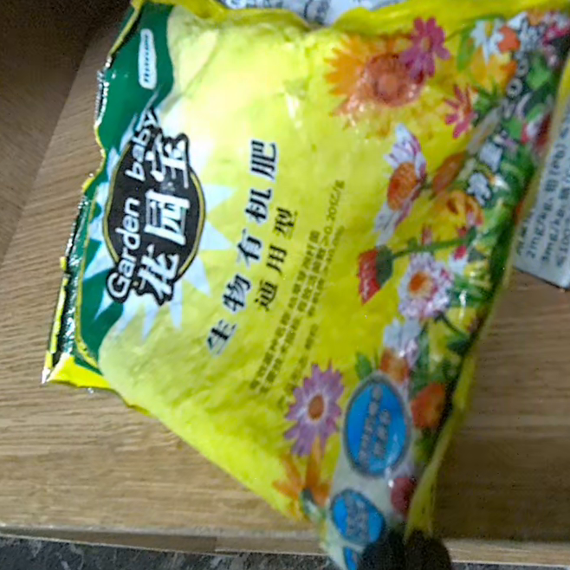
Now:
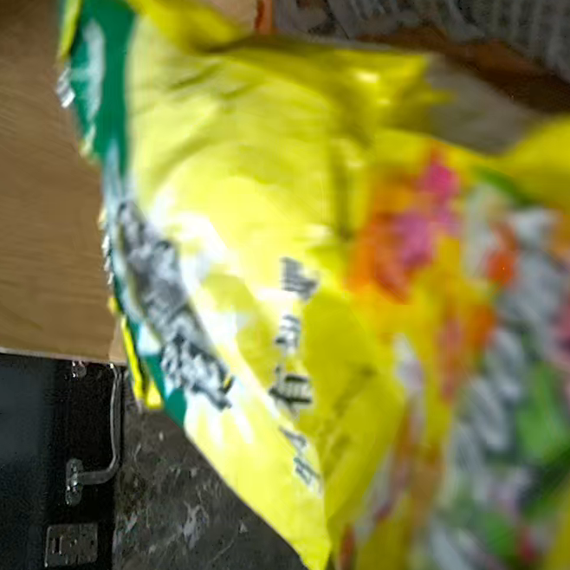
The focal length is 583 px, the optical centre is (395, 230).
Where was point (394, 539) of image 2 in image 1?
moved
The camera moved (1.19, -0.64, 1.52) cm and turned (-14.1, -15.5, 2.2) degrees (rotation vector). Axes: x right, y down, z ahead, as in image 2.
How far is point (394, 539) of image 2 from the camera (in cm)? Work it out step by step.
Match in image 1: it moved, so can't triangulate
Estimated depth ≈ 7.0 cm
